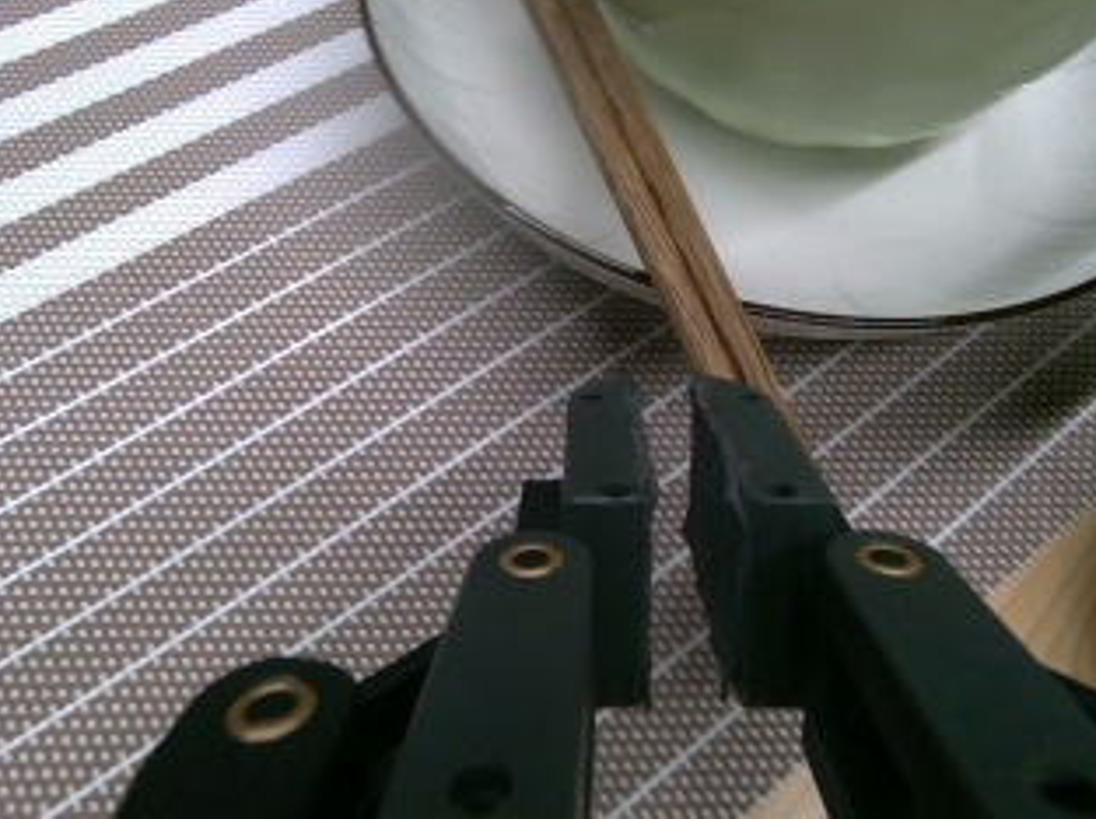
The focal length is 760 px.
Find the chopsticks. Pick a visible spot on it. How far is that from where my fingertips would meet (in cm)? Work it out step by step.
Where the fingertips would meet: at (654, 451), depth ≈ 11.4 cm
Chopsticks: at (642, 176), depth ≈ 12.3 cm
Ahead = object depth - fingertip depth = 12.3 - 11.4 = 0.9 cm
Right of the fingertips ≈ -0.1 cm
Down from the fingertips ≈ -4.4 cm
Total distance = √(ahead² + right² + down²) = √(0.9² + (-0.1)² + (-4.4)²) = 4.5 cm
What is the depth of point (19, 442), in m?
0.139
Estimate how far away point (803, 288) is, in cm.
14.8
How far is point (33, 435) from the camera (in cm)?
14.0
